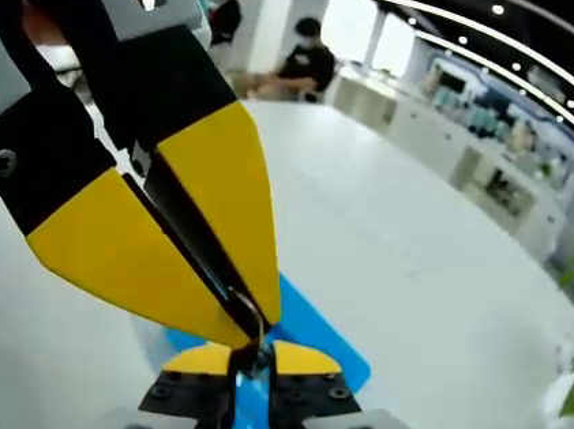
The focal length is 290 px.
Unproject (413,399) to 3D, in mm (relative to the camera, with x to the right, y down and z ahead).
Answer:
(152, 211, 260)

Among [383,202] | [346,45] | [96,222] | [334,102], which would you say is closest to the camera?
[96,222]

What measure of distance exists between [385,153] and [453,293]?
56.8 centimetres

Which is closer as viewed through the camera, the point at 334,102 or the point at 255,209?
the point at 255,209

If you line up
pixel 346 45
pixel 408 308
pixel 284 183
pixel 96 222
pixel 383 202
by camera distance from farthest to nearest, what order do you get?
1. pixel 346 45
2. pixel 383 202
3. pixel 284 183
4. pixel 408 308
5. pixel 96 222

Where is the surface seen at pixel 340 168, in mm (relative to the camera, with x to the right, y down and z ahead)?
(127, -108, 674)

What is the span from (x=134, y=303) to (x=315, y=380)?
0.060 metres

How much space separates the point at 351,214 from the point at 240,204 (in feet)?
1.570

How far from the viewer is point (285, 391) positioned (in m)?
0.074

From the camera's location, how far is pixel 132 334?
232 mm

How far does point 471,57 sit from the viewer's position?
4.238 m

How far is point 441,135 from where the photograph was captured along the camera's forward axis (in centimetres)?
215.3

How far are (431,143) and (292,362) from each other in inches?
100.75

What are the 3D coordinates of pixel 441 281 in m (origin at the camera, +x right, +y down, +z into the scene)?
(0.272, 0.118, 0.448)

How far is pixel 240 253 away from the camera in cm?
6.4

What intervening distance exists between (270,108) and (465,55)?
5722mm

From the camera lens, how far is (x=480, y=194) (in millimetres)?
3384

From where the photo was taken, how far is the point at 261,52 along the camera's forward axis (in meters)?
3.438

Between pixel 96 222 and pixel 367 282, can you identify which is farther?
pixel 367 282

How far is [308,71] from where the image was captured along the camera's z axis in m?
2.052

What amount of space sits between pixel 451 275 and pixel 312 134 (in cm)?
54.2

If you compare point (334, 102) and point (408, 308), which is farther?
point (334, 102)

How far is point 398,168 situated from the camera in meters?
0.816
